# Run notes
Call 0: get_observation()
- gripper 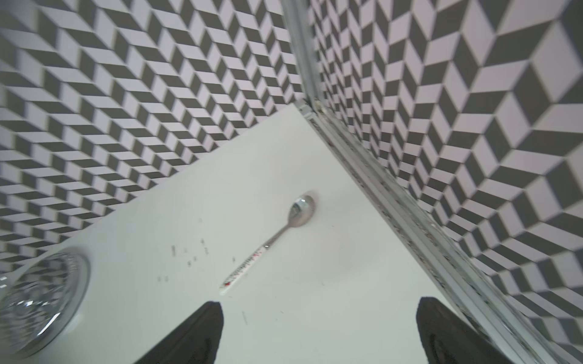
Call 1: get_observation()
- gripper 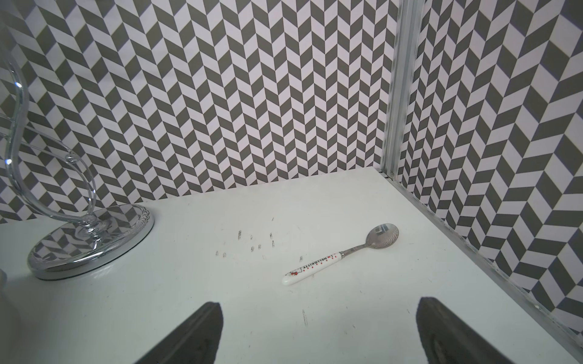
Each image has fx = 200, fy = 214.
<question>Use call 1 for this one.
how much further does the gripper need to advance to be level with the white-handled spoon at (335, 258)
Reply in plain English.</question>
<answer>147 mm ahead.</answer>
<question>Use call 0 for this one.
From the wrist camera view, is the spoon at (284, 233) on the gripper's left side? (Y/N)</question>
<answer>Y</answer>
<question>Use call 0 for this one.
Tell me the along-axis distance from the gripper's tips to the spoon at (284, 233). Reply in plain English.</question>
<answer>Roughly 190 mm.</answer>
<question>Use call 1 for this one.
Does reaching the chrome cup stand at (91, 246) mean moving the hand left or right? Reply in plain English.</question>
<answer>Should be left.</answer>
